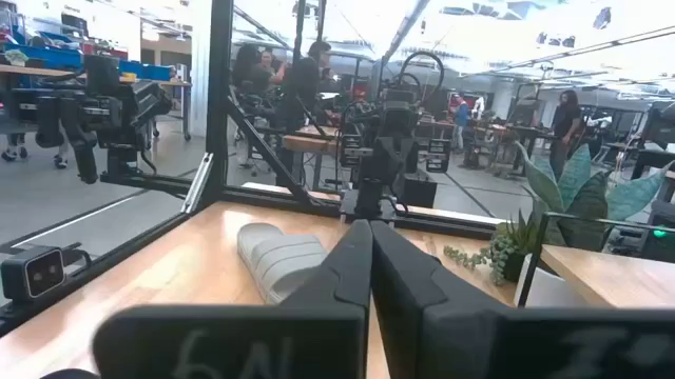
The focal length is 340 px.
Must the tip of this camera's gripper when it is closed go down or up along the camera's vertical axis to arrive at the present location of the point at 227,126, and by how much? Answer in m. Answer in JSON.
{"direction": "up", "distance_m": 0.154}

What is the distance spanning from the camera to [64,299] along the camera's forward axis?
0.39m

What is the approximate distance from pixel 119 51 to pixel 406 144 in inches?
182.87

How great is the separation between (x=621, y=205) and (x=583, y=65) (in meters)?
4.89

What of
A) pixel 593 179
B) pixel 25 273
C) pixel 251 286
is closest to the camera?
pixel 25 273

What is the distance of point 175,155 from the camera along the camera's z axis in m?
3.88

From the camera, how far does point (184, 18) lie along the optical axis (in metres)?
4.32

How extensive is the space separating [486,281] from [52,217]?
9.038ft

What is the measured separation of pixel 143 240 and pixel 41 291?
17.3cm

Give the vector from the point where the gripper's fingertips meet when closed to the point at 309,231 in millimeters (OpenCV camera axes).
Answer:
(-64, 65, 565)

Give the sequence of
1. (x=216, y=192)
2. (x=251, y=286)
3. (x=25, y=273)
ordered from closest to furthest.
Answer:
(x=25, y=273) < (x=251, y=286) < (x=216, y=192)

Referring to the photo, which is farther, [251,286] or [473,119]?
[473,119]

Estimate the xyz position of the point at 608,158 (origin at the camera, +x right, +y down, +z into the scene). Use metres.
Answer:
(3.123, -0.349, 3.907)

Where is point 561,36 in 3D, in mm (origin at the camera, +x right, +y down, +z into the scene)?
(2757, -1871, 4159)

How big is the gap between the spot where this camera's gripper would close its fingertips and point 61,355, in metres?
0.36

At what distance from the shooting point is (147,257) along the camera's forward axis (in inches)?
19.69

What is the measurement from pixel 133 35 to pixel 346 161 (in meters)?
4.71

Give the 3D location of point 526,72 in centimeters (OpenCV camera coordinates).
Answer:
(240.0, -147.4, 429.5)

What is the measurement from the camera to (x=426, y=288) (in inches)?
2.58

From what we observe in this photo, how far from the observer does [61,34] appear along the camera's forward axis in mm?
3476

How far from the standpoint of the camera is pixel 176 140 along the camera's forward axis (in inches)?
178.02

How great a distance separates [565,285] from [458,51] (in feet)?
14.72

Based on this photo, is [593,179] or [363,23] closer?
[593,179]

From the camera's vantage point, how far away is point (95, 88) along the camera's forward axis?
2.283 feet

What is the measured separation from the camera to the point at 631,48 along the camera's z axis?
4.09 meters

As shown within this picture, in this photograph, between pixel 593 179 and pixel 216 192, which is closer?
pixel 593 179

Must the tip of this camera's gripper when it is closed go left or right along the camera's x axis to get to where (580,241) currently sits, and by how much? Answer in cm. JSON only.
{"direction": "right", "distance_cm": 29.8}
